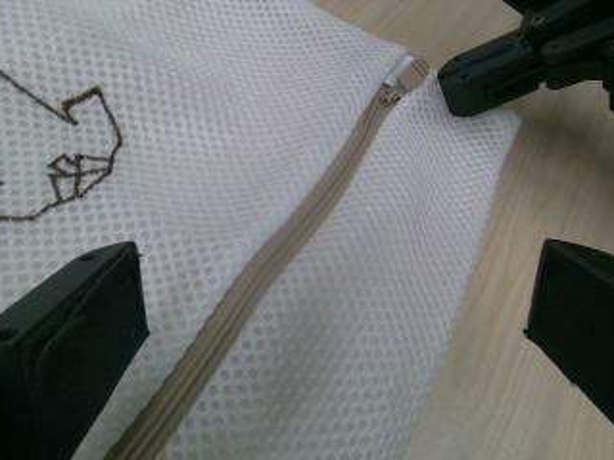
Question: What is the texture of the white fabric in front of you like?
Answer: The white fabric is a mesh covered in many small holes.

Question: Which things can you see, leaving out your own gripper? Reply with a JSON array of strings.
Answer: ["white mesh bag", "beige zipper", "brown line design", "light wooden surface"]

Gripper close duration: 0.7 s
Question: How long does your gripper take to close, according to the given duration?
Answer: The gripper close duration is 0.7 s.

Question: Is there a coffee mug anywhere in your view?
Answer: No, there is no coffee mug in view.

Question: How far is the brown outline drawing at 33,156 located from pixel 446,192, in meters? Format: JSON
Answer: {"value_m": 0.166}

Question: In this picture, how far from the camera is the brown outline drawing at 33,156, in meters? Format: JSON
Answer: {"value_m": 0.133}

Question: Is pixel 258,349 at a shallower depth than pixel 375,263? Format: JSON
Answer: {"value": true}

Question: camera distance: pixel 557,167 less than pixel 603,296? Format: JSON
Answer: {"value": false}

